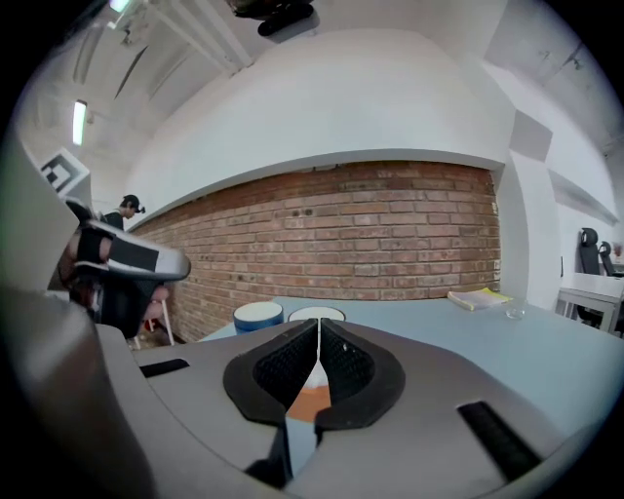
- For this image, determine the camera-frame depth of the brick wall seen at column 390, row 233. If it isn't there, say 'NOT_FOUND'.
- 630 millimetres
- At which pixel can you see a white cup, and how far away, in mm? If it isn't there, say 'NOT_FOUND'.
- column 316, row 314, 205 millimetres
